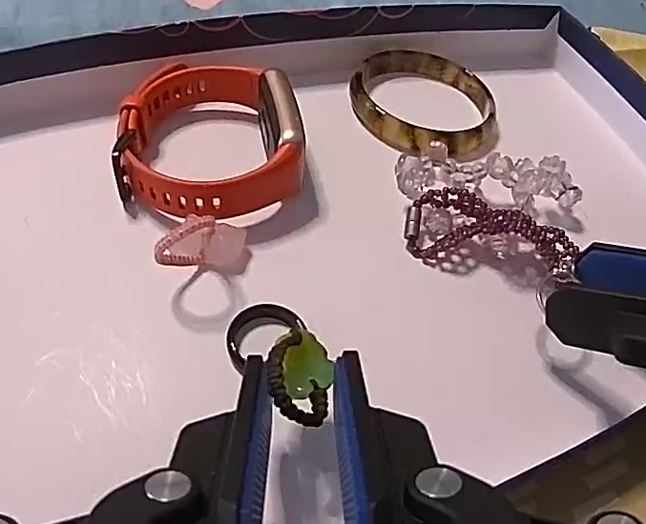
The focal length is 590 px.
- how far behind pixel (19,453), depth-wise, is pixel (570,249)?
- Depth difference is 2.1 inches.
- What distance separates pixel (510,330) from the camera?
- Close to 6.9 inches.
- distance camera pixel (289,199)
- Estimated at 7.7 inches.
